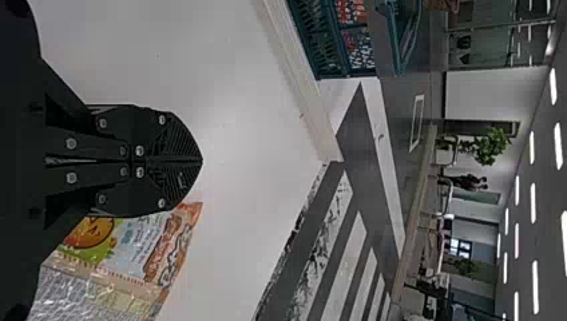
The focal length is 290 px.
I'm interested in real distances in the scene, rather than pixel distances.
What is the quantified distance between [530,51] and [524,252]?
5.77 m

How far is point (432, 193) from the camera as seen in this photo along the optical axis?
26.256 ft

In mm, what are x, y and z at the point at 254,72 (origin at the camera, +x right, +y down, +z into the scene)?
(-48, -124, 416)

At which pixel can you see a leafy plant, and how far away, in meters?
(491, 143), 7.243 meters

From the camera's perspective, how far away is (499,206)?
12594 millimetres

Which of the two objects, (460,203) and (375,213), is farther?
(460,203)

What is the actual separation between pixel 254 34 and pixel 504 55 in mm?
10948

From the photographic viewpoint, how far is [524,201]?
29.802 feet

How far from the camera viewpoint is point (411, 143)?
18.953 feet

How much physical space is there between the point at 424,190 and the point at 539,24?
583.6cm

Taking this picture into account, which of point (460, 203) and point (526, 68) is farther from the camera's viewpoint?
point (460, 203)

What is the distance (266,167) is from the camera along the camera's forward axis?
463mm

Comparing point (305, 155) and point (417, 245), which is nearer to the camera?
point (305, 155)

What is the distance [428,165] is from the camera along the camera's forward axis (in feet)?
23.64

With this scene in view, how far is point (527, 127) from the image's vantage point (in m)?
9.59

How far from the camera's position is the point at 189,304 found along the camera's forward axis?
13.83 inches

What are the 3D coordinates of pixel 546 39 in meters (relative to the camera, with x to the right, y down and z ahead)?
(7.171, -3.332, 8.019)

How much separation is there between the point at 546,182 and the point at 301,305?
7975mm
